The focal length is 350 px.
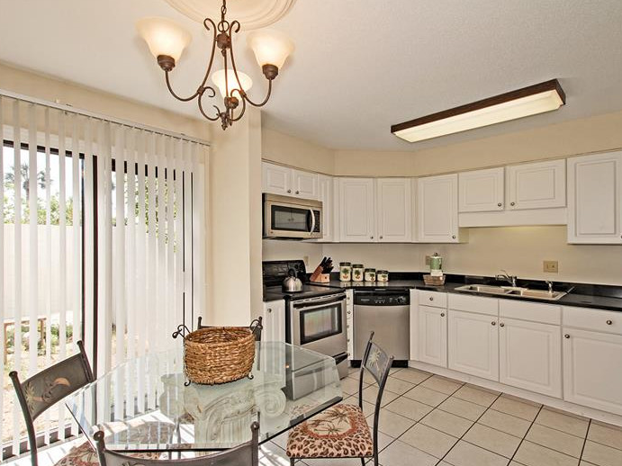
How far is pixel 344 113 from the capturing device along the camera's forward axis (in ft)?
10.1

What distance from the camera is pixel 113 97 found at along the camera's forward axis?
270cm

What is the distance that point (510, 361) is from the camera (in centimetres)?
310

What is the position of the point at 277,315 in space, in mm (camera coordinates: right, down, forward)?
(-294, 733, 3160)

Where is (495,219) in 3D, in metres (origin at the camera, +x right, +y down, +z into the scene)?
(1.88, -0.14, 3.58)

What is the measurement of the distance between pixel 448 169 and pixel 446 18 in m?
2.44

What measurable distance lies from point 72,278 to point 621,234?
4167 millimetres

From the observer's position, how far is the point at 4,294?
217cm

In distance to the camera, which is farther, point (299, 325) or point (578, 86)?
point (299, 325)

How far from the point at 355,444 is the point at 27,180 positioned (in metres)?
2.45

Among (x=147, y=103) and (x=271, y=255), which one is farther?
(x=271, y=255)

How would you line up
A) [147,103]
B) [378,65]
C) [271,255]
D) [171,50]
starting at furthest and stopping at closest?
[271,255] → [147,103] → [378,65] → [171,50]

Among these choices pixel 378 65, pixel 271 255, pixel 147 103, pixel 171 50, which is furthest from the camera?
pixel 271 255

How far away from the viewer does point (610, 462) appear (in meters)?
2.18

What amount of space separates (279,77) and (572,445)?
3.19 metres

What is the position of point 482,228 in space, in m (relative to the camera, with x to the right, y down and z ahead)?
(1.93, -0.05, 3.96)

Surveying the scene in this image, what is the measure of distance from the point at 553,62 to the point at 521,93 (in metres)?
0.36

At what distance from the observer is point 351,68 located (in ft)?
7.42

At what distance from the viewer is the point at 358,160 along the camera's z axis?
4263 mm

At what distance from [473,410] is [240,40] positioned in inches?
125

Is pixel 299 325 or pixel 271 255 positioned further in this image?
pixel 271 255

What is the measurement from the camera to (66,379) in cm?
175

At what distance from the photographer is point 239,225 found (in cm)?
301
